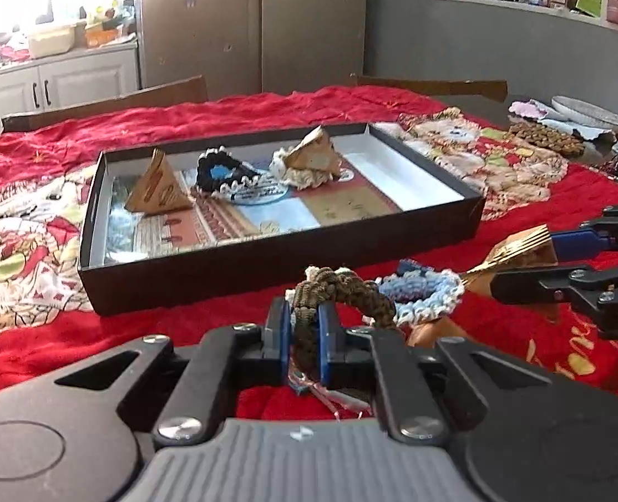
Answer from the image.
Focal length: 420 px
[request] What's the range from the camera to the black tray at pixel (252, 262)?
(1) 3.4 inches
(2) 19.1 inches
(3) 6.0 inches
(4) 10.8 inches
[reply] 4
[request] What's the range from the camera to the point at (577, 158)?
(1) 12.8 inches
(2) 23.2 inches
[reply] 2
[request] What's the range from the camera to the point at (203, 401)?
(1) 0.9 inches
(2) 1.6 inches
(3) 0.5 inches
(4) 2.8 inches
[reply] 4
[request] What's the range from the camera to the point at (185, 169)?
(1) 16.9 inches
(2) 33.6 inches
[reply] 1
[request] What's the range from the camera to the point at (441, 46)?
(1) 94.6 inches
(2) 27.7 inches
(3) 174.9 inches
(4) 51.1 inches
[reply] 4
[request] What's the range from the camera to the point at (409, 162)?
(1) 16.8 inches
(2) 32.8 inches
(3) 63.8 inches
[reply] 1
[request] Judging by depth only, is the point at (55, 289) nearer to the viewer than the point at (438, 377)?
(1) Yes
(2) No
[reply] 2
